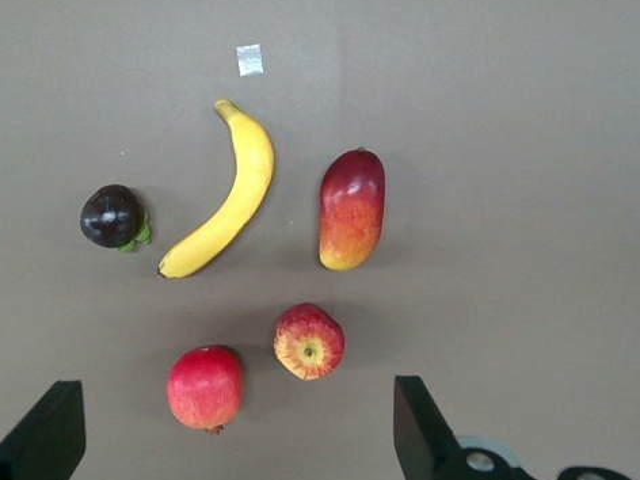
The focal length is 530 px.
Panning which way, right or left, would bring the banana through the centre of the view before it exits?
Left

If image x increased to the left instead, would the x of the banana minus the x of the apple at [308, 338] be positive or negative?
Positive

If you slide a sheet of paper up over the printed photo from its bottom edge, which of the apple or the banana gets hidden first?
The apple

